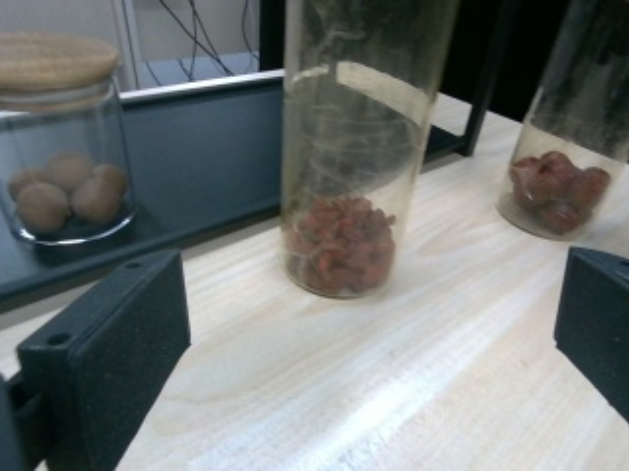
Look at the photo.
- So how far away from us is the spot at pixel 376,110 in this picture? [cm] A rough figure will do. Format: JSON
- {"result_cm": 16}
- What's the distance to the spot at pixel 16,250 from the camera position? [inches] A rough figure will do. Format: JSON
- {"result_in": 9}
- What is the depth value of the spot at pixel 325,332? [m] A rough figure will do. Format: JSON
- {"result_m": 0.20}
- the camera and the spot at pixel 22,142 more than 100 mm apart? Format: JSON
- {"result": true}
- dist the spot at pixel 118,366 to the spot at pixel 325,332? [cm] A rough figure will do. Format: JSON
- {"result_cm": 14}
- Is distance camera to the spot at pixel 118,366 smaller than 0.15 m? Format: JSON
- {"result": true}
